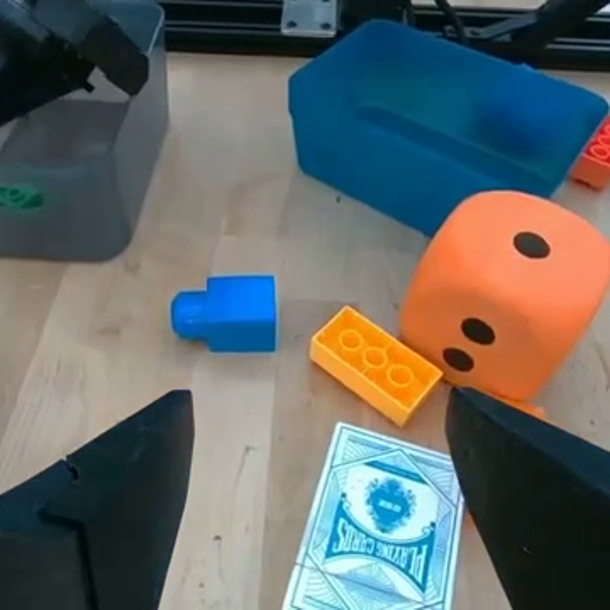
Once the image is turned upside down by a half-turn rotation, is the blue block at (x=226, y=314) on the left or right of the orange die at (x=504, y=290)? Right.
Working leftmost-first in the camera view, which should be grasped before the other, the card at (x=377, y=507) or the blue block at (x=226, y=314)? The blue block.
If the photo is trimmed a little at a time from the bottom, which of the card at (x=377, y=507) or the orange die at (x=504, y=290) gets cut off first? The card.
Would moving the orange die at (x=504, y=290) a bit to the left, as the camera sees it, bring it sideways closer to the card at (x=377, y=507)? Yes.
